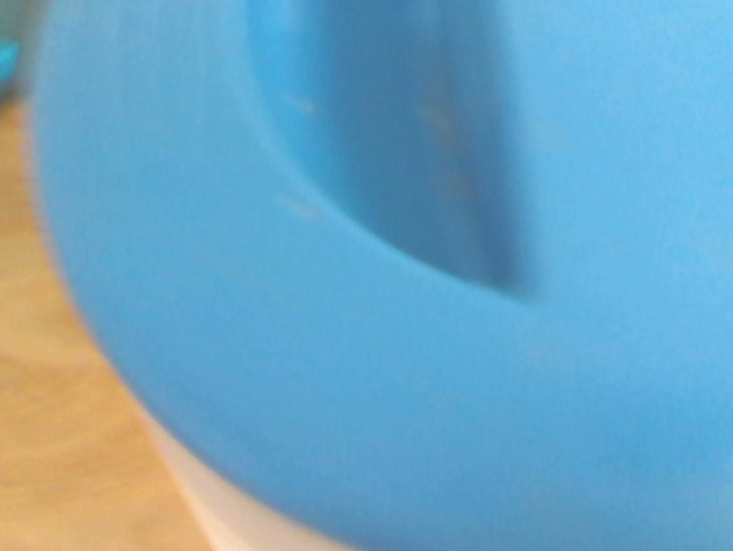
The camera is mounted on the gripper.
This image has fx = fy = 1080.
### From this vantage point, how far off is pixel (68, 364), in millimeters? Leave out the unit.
353

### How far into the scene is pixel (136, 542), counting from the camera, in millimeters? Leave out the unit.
331

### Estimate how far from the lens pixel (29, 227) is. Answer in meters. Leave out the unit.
0.374

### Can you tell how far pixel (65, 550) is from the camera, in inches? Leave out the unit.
12.9

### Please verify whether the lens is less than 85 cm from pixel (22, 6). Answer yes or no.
Yes

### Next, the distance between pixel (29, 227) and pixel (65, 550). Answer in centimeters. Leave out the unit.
11.2

